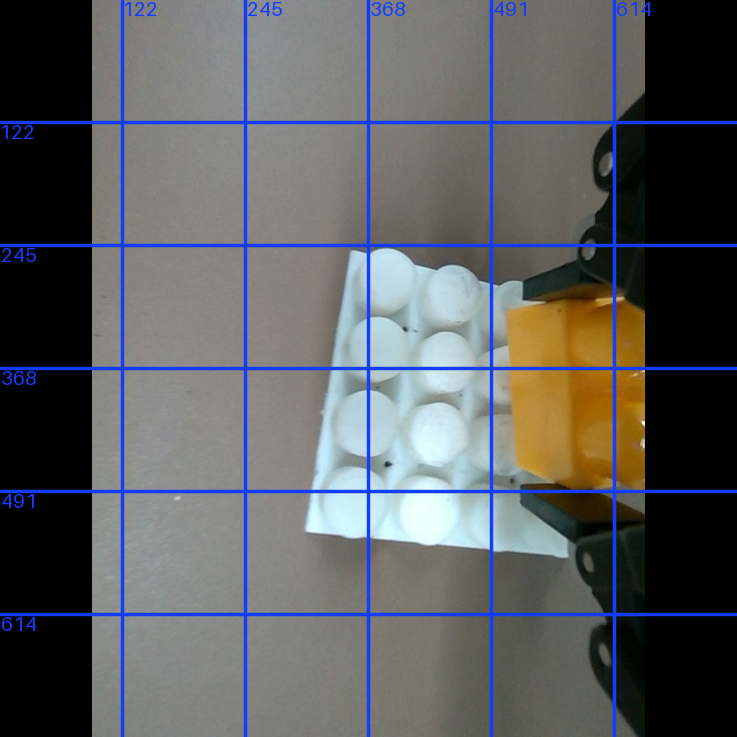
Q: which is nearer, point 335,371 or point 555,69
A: point 335,371
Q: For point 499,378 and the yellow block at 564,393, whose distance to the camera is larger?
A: point 499,378
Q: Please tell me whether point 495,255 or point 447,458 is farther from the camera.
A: point 495,255
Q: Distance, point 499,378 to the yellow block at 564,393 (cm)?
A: 5.7
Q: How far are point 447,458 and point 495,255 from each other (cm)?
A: 11.5
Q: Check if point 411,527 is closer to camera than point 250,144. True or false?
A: true
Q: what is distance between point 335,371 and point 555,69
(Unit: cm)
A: 23.2
